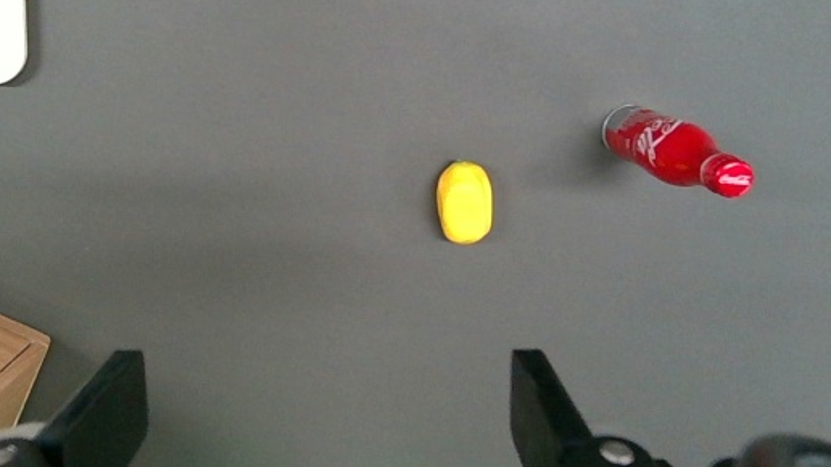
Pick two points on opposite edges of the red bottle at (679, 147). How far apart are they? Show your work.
Real span ≈ 5.0 cm
Opposite edges: (668, 183), (688, 123)
Span in the image = sqrt((688 - 668)^2 + (183 - 123)^2) = 63 px
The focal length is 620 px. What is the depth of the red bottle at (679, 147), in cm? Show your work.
Depth = focal length * real span / span in the image = 620 * 5.0 / 63 = 49.2 cm
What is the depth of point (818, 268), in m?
0.62
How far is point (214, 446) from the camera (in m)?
0.67
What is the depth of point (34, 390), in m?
0.66
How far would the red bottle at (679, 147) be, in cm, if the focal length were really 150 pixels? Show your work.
Depth = focal length * real span / span in the image = 150 * 5.0 / 63 = 11.9 cm
